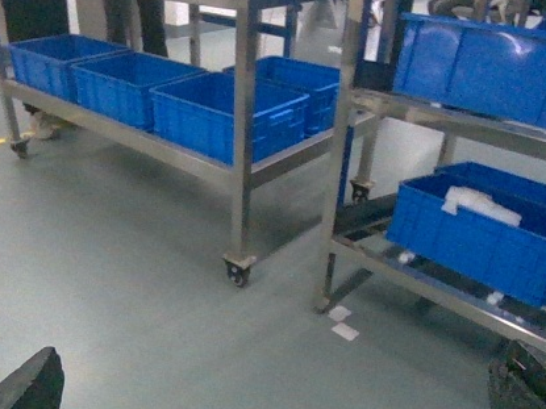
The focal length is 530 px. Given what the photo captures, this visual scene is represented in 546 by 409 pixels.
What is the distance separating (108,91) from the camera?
184.7 centimetres

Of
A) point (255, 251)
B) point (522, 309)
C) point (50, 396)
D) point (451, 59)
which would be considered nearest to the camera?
point (50, 396)

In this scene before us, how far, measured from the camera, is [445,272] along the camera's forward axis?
154.1cm

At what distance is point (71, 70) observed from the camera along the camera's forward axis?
77.07 inches

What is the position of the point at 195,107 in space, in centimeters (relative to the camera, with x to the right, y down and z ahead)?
(-23.3, -28.8, 158.9)

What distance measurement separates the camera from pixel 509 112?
1108 millimetres

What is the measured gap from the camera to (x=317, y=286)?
1.542m

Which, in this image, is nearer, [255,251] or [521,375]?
[521,375]

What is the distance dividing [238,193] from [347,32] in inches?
21.12

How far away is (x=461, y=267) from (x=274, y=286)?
0.584 metres

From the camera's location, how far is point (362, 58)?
1.253 meters

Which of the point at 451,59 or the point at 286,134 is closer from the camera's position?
the point at 451,59

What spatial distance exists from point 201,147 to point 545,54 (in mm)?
943

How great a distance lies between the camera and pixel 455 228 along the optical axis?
1339 millimetres

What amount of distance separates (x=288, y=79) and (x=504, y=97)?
114.5 cm

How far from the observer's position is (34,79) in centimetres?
215.2

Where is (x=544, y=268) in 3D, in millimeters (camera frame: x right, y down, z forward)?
(606, 147, 1226)

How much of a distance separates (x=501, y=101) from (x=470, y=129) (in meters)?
0.087

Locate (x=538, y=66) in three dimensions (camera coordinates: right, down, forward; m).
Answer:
(0.505, -0.263, 1.062)

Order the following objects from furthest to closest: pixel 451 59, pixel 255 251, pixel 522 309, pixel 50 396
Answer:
pixel 255 251 → pixel 522 309 → pixel 451 59 → pixel 50 396

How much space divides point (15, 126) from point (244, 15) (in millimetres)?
1595

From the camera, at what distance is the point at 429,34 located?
3.900 feet

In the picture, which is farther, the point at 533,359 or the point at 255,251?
the point at 255,251
